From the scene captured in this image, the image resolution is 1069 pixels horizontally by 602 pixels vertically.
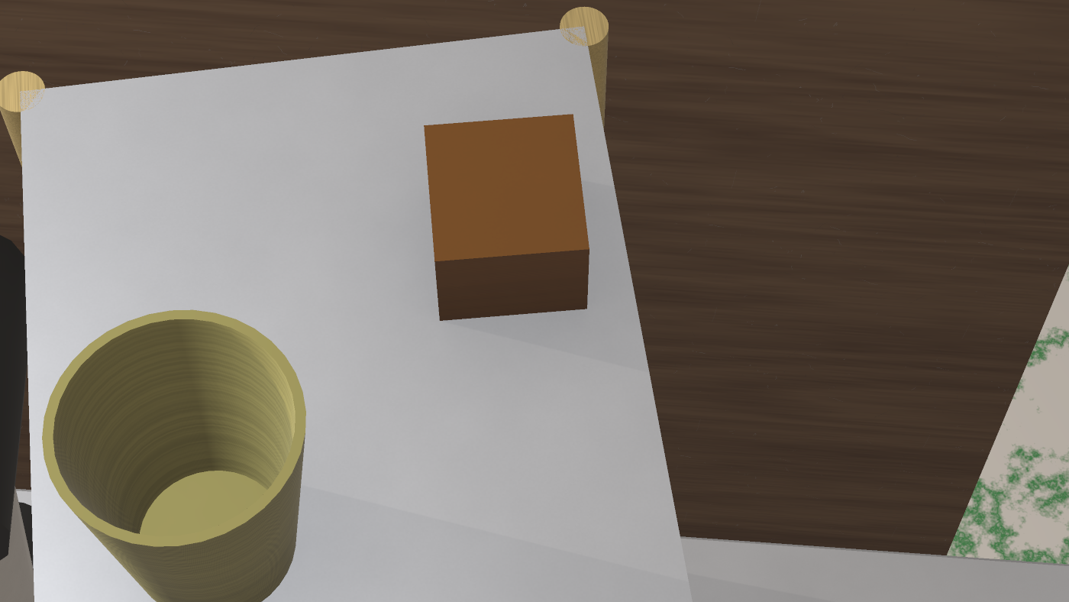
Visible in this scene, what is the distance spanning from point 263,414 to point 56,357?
98mm

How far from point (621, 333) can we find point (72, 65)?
0.681 metres

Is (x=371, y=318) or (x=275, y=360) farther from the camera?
(x=371, y=318)

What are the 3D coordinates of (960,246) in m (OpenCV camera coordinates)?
(0.274, -0.035, 1.390)

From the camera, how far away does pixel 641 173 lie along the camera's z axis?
4.411 feet

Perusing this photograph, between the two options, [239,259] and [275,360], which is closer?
[275,360]

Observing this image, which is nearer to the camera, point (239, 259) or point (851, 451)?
point (239, 259)

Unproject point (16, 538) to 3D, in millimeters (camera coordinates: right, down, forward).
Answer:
(-220, 101, 916)

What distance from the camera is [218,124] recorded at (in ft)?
2.437

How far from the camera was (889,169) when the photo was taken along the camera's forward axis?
132.0cm

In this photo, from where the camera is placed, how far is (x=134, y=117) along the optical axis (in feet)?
2.442

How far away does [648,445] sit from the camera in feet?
2.238

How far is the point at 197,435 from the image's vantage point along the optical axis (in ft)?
2.158

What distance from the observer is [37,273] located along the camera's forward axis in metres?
0.714

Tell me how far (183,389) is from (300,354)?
2.65 inches

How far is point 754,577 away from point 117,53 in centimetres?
48.2

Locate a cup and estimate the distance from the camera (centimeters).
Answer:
(183, 454), 66.3 centimeters

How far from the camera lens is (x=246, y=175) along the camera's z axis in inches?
28.83
